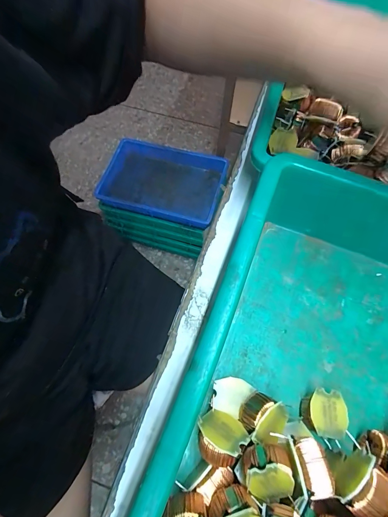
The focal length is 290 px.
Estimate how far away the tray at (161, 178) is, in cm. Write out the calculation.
Endpoints: (105, 169), (219, 197)
True size: about 37.2 cm
Size in pixels = sqrt((219 - 105)^2 + (197 - 169)^2) = 117 px
Depth = focal length * true size / size in pixels = 290 * 37.2 / 117 = 92.2 cm
